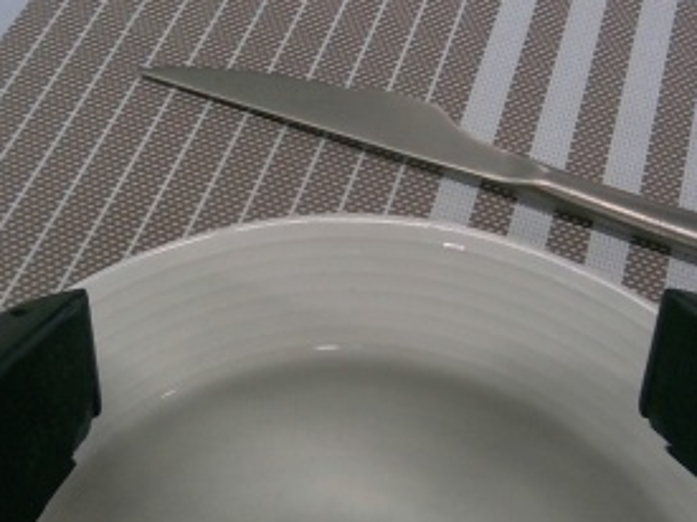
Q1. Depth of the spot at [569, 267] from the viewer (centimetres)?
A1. approximately 11.9 cm

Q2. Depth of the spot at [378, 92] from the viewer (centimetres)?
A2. approximately 17.3 cm

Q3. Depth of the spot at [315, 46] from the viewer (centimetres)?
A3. approximately 18.1 cm

